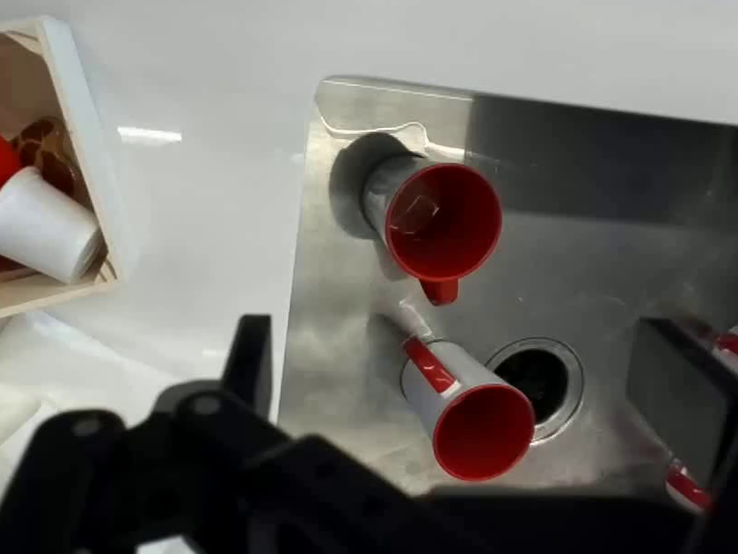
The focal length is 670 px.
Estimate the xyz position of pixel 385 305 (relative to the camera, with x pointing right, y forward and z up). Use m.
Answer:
(0.015, 0.631, -0.026)

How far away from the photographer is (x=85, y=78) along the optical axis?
1.155 ft

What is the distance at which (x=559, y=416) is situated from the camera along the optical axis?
71.6 cm

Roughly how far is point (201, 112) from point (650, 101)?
28.4 centimetres

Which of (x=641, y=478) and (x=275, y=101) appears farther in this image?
(x=641, y=478)

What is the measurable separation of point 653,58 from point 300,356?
1.232 feet

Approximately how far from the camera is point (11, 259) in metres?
0.362

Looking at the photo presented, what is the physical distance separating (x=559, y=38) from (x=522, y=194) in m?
0.231

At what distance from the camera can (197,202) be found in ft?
1.265

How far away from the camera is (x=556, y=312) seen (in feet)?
2.222

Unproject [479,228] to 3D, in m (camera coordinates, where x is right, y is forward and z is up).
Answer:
(0.086, 0.534, 0.038)

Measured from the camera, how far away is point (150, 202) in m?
0.379

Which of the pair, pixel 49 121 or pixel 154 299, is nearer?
pixel 49 121

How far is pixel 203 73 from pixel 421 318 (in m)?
0.346

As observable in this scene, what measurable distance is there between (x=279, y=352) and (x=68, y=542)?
0.349 meters

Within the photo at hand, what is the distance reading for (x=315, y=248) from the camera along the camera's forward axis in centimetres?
60.1

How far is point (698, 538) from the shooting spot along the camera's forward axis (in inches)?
3.16

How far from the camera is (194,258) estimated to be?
395 millimetres

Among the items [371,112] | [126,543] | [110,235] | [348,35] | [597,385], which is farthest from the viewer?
[597,385]

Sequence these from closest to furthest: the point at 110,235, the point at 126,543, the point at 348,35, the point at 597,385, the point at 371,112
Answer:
the point at 126,543 → the point at 110,235 → the point at 348,35 → the point at 371,112 → the point at 597,385

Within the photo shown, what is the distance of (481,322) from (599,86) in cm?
28.6

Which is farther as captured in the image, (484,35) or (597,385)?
(597,385)

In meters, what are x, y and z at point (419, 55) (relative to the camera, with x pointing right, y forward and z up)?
(0.029, 0.394, 0.130)
